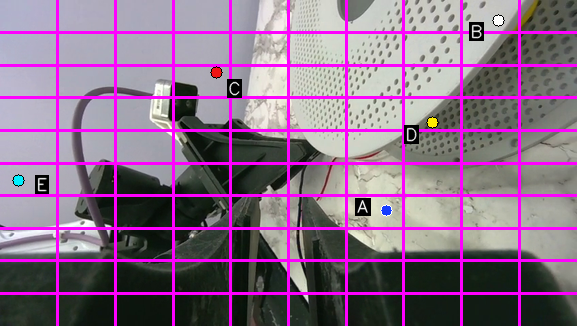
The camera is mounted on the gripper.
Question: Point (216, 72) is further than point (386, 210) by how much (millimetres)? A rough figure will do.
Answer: It's 511 millimetres deeper.

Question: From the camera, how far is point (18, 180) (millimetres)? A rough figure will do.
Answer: I'd estimate 625 millimetres.

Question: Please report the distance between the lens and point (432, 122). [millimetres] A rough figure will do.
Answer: 180 millimetres, roughly.

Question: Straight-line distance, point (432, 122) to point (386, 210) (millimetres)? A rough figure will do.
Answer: Straight line: 69 millimetres.

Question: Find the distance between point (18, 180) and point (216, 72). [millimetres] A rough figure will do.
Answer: Around 488 millimetres, point to point.

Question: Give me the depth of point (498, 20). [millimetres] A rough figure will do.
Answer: Around 79 millimetres.

